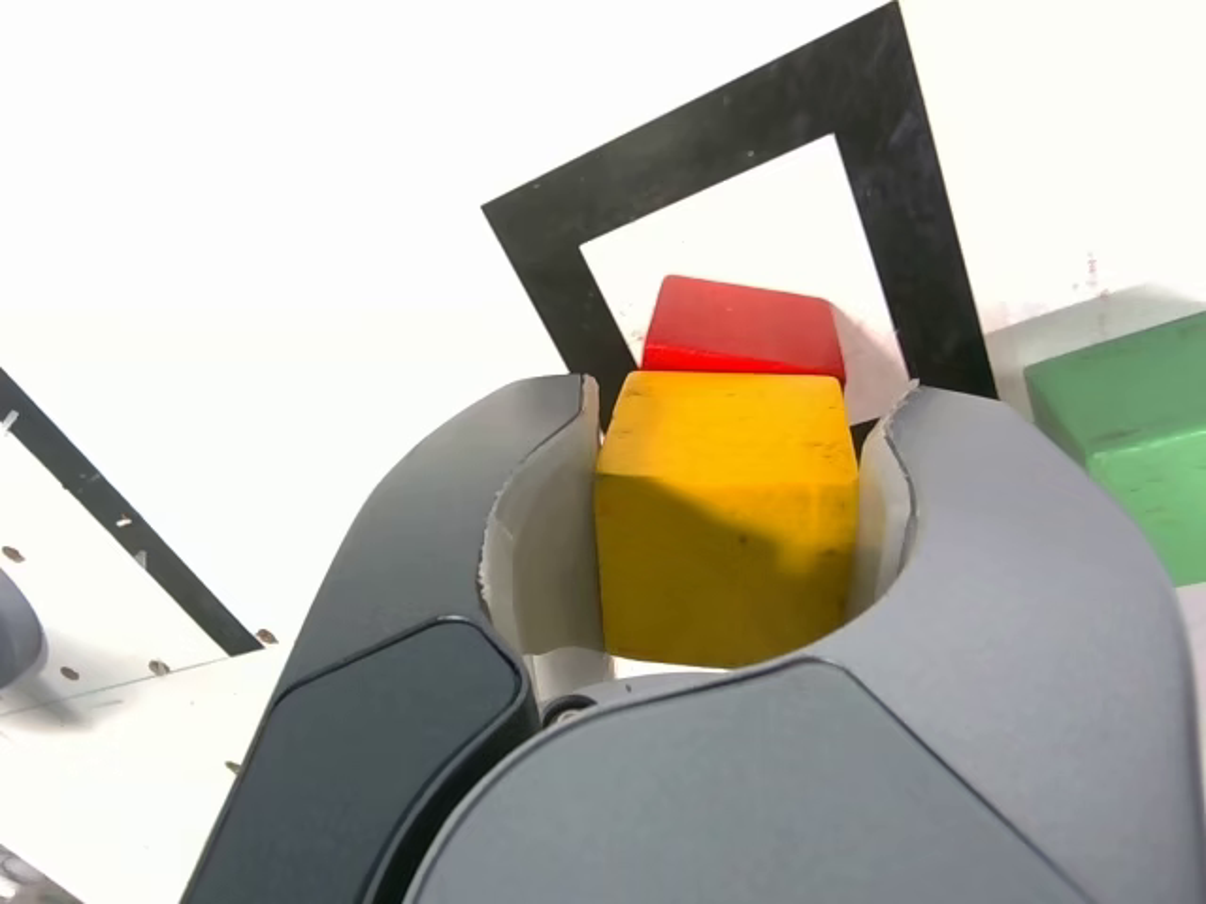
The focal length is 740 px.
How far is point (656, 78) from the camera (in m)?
0.154
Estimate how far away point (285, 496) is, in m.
0.238
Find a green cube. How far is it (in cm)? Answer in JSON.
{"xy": [1120, 403], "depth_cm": 14.7}
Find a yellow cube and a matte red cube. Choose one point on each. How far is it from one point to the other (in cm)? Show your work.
Yellow cube: at (726, 481), depth ≈ 11.0 cm
Matte red cube: at (726, 328), depth ≈ 15.2 cm
Offset across the image ≈ 3.1 cm
Depth offset = 15.2 - 11.0 = 4.2 cm
Straight-line distance = √(offset across the image² + depth offset²) = √(3.1² + 4.2²) = 5.2 cm
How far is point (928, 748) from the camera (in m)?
0.055
